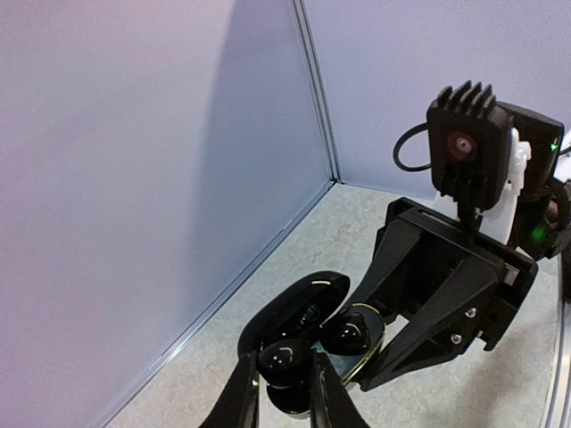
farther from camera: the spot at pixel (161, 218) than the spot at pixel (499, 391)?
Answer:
Yes
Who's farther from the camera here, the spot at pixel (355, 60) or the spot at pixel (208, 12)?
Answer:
spot at pixel (355, 60)
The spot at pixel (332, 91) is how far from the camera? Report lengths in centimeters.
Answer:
86.9
